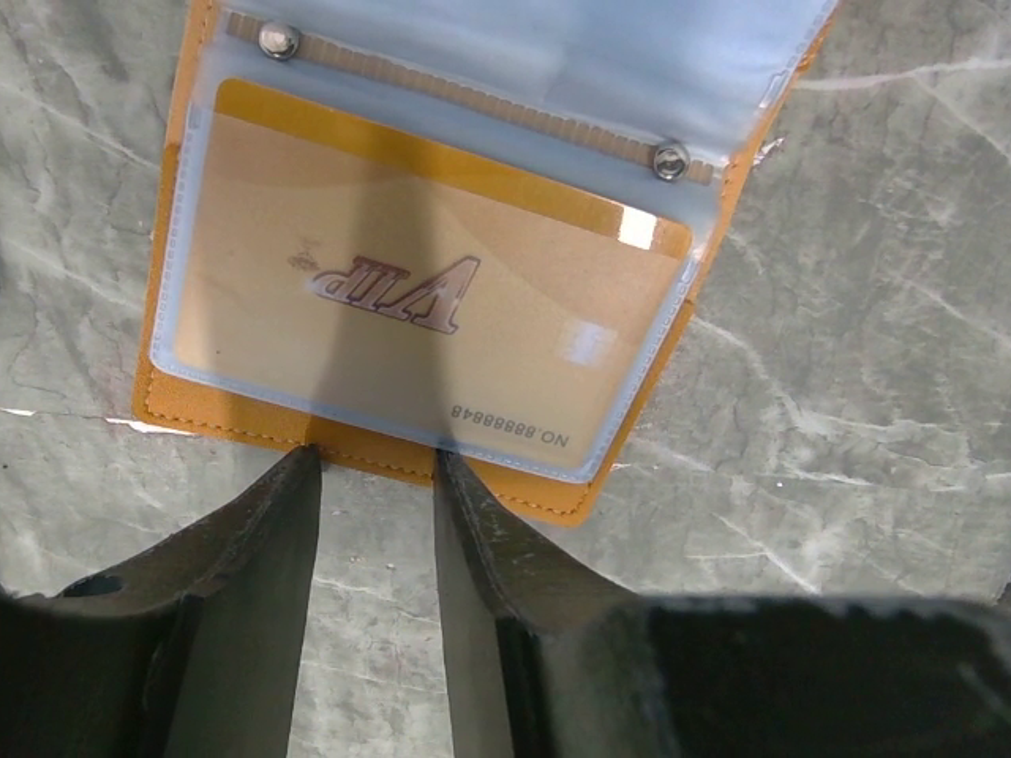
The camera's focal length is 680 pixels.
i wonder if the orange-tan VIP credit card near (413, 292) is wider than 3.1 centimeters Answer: Yes.
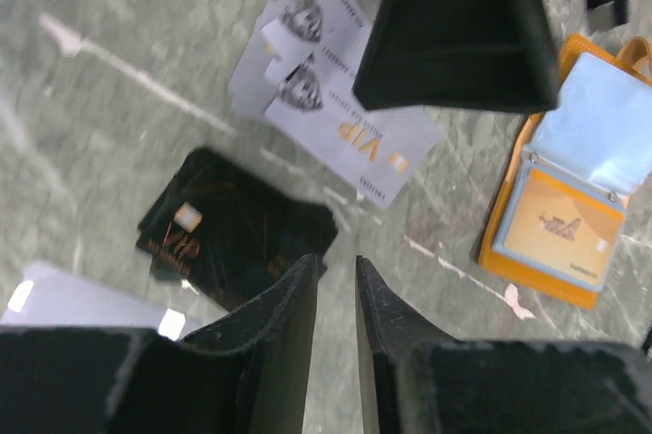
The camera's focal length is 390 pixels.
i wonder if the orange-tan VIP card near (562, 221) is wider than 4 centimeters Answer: Yes.
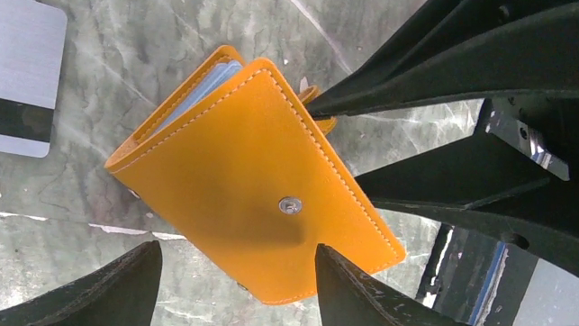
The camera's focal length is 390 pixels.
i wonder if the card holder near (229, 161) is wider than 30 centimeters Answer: No.
